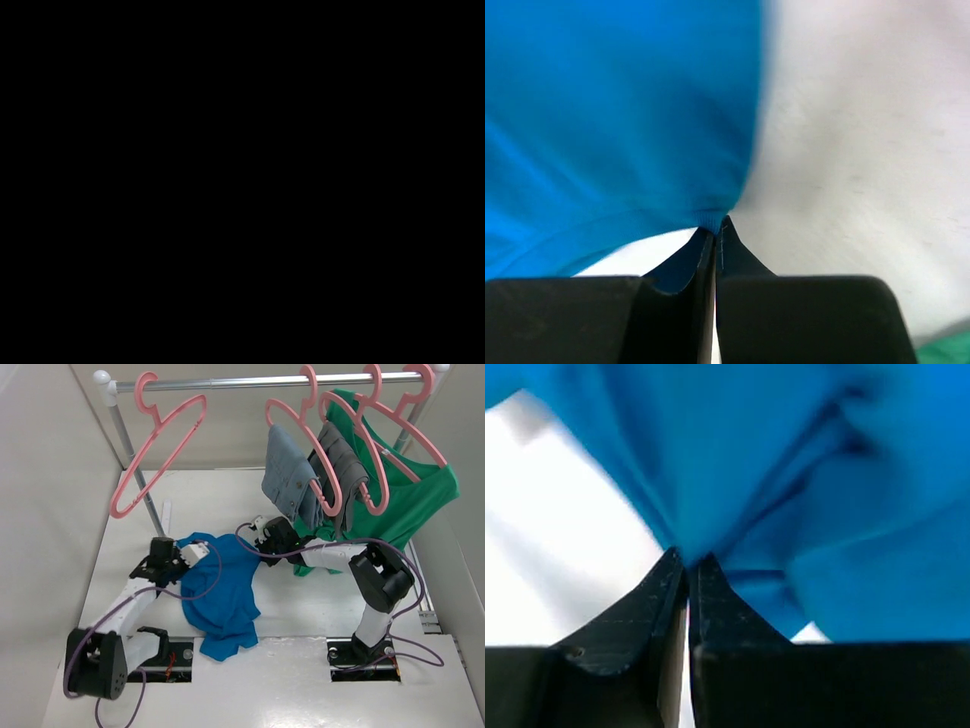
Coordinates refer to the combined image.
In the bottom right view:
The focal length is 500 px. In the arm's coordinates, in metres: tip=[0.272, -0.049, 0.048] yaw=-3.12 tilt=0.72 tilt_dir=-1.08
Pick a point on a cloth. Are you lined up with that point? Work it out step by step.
Cloth: at (830, 386)
Going straight down, the gripper lands at: (704, 546)
Error right in the picture ≈ 0.037 m
Error up in the picture ≈ 0.051 m
Picture right, in the arm's axes = (cos(yaw), sin(yaw)) = (cos(-3.12), sin(-3.12)) = (-1.000, -0.022)
Picture up, in the arm's axes = (-sin(yaw), cos(yaw)) = (0.022, -1.000)
Move = error right × picture right + error up × picture up = 0.037 × (-1.000, -0.022) + 0.051 × (0.022, -1.000) = (-0.036, -0.052) m
Target = tip + move = (0.272, -0.049) + (-0.036, -0.052) = (0.236, -0.101) m
Distance to move = √((-0.036)² + (-0.052)²) = 0.063 m
Lined up (within 0.02 m)? 0.063 ≥ 0.02, so no
